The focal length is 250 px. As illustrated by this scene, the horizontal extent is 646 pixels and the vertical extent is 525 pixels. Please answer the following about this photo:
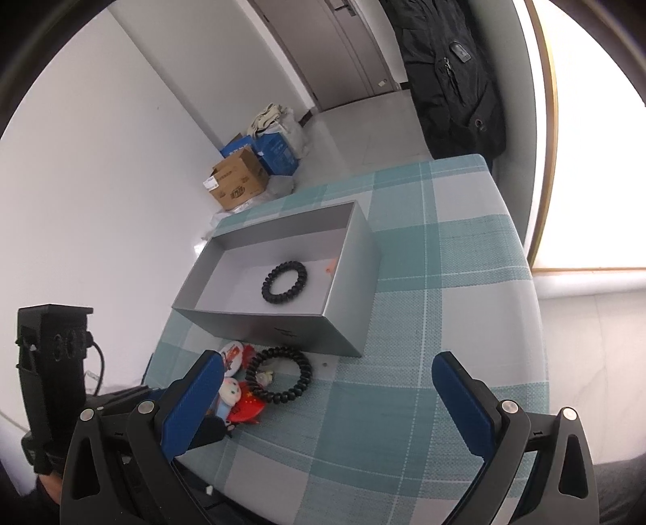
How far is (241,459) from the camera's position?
0.504ft

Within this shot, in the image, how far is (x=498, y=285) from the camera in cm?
15.0

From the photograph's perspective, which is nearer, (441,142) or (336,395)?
(336,395)

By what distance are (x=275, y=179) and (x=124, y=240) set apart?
2.668ft

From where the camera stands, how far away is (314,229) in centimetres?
21.3

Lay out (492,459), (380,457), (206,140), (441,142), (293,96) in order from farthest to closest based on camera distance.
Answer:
(293,96), (206,140), (441,142), (380,457), (492,459)

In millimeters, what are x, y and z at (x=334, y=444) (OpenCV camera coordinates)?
(3, 109, 139)

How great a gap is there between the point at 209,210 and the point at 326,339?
1.269m

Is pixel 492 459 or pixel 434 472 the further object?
pixel 434 472

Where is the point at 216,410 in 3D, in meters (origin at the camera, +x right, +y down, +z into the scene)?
(-0.081, 0.093, 0.146)

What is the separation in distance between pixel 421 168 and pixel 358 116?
1813 mm

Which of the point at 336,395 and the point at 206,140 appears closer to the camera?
the point at 336,395

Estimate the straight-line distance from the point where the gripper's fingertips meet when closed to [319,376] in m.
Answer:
0.059

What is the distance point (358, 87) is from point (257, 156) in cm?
149.0

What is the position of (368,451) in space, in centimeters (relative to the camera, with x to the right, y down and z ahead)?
(2.4, 10.7, 12.8)

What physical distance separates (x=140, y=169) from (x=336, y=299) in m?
1.203

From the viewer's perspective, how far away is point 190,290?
0.763 ft

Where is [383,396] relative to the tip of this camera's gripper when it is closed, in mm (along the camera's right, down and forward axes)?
(34, 39, 18)

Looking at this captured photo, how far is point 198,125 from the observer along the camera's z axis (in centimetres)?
107.8

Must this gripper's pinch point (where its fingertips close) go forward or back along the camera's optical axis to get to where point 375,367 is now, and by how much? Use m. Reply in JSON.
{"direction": "forward", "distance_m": 0.033}

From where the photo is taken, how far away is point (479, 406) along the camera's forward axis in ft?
0.205

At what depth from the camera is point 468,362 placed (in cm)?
13.3

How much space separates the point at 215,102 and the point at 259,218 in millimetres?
1421

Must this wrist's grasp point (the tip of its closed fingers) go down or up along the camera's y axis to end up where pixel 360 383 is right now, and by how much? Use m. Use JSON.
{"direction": "down", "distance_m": 0.034}

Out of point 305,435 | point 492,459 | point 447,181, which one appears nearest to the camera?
point 492,459

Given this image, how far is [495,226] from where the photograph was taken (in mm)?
177

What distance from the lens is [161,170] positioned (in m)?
0.899
